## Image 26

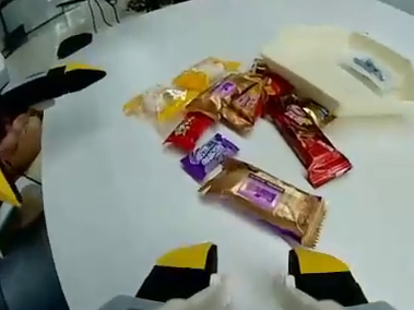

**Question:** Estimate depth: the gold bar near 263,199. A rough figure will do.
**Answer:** The gold bar near 263,199 sits about 15 centimeters away.

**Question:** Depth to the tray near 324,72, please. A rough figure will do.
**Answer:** 25 centimeters, roughly.

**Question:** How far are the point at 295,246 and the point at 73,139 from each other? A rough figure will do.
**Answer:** 25 centimeters or so.

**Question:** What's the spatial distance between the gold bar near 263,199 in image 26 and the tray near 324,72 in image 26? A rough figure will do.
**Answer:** Straight line: 20 centimeters.

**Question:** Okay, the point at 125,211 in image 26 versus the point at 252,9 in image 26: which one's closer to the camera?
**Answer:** It looks like the point at 125,211 in image 26 is nearer.

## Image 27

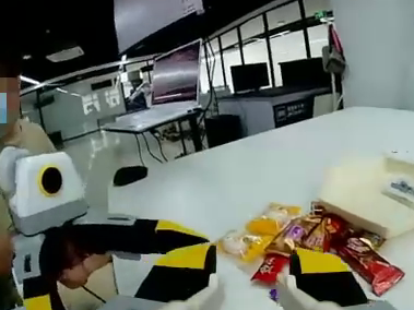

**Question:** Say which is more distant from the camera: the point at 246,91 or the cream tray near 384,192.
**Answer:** The point at 246,91, by depth.

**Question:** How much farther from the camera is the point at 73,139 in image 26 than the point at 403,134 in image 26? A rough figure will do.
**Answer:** The point at 73,139 in image 26 sits 6 centimeters further back.

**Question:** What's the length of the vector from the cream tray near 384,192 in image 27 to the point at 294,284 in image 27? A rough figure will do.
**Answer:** About 33 centimeters, straight-line.

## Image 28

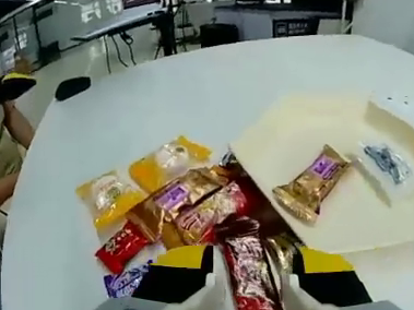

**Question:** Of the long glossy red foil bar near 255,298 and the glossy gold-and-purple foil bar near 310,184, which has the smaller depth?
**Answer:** I'd say the long glossy red foil bar.

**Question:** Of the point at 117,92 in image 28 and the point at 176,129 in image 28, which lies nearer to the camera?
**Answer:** Pretty sure it's the point at 176,129 in image 28.

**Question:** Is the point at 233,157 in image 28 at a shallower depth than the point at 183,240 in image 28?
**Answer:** Nope.

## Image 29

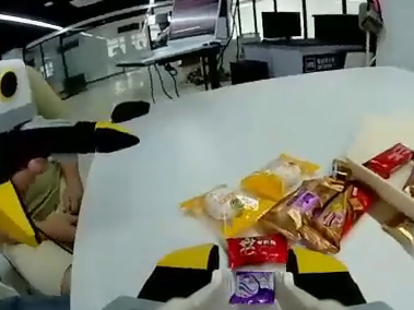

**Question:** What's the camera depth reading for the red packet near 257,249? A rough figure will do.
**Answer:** I'd say 16 centimeters.

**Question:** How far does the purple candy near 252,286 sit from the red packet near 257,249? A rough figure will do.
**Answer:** Just about 4 centimeters.

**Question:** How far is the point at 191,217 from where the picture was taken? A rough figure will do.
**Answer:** The depth is 22 centimeters.

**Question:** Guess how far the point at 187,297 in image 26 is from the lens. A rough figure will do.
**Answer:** Around 7 centimeters.

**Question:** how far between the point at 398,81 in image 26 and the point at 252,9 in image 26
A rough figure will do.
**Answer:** I get 39 centimeters.

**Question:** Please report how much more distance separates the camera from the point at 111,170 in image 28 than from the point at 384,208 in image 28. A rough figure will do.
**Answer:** It's 10 centimeters deeper.

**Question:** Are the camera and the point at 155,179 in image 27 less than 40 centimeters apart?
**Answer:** Nope.

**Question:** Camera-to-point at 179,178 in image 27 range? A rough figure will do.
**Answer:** 56 centimeters from the camera.

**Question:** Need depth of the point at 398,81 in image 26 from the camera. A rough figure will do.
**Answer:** The point at 398,81 in image 26 sits about 22 centimeters away.

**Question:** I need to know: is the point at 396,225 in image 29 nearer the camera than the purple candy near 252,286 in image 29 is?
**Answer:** Nope.

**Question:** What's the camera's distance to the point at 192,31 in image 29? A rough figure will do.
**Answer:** Roughly 73 centimeters.

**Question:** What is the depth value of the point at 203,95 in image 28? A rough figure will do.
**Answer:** The camera is 37 centimeters from the point at 203,95 in image 28.

